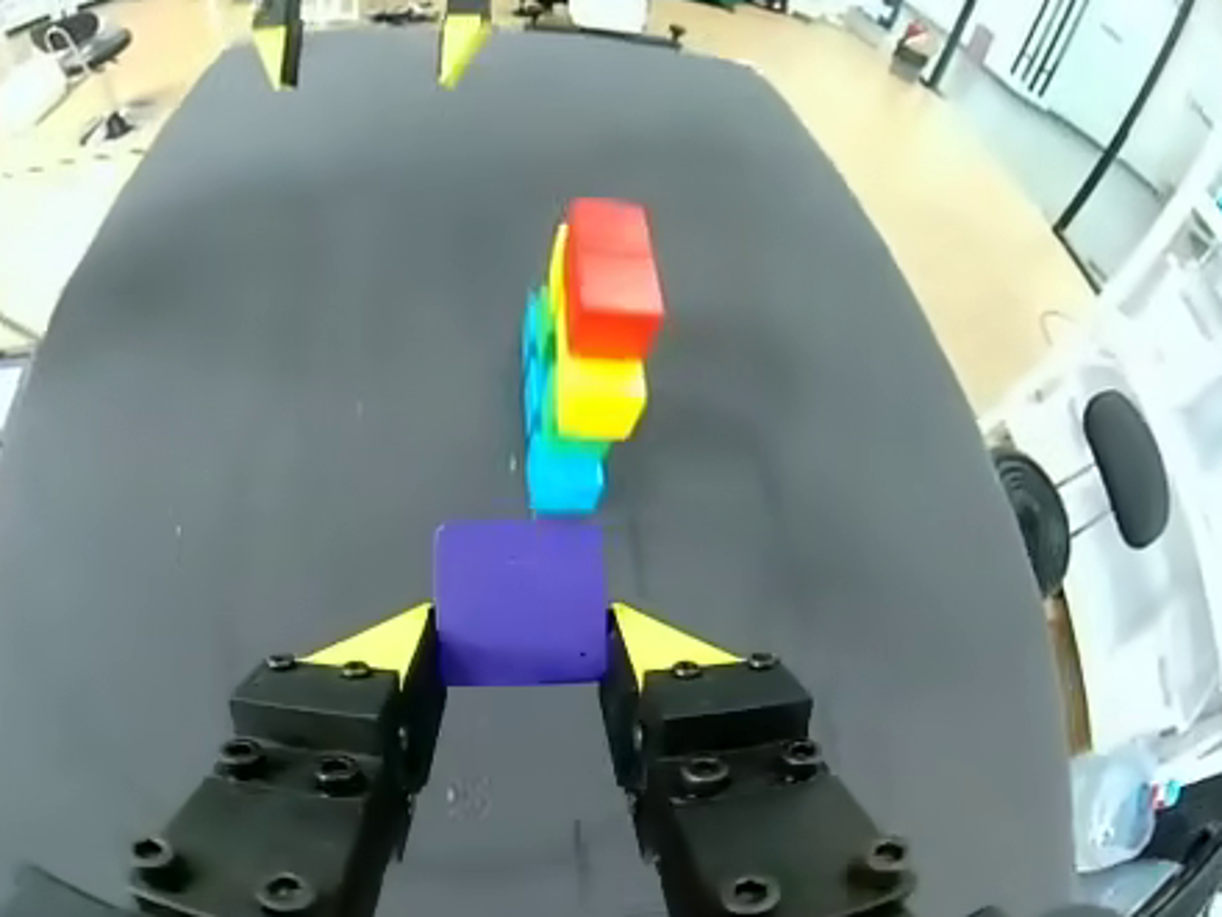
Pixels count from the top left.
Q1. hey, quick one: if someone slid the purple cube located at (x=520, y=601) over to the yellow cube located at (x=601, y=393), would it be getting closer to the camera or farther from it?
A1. farther

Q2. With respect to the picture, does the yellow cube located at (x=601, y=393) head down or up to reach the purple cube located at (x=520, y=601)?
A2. down

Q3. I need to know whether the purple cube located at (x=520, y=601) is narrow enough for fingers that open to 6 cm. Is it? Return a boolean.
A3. true

